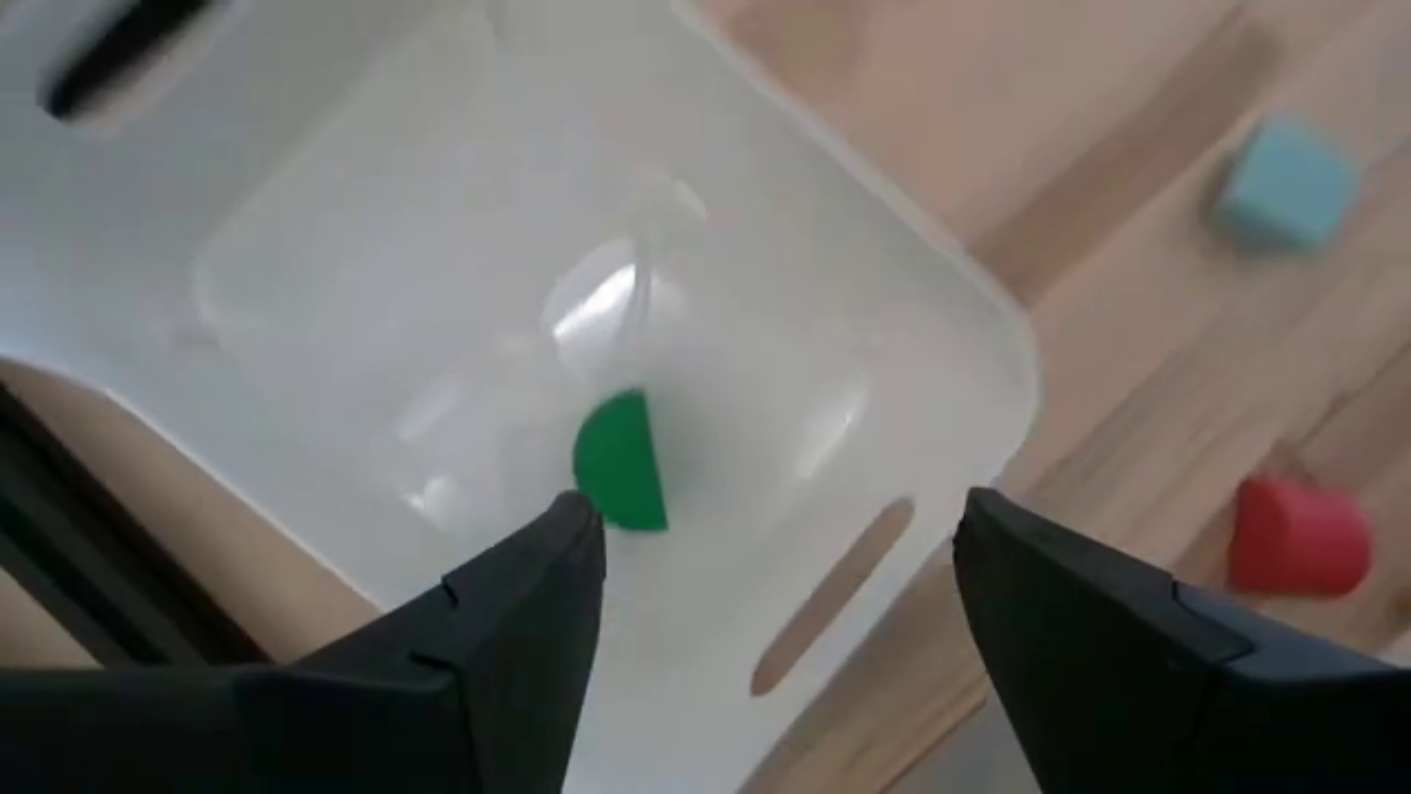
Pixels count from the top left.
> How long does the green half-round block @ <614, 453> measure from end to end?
about 3.9 cm
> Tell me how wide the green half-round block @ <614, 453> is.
about 2.5 cm
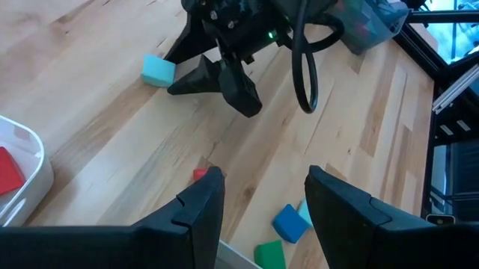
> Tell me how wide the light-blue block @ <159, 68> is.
about 3.4 cm
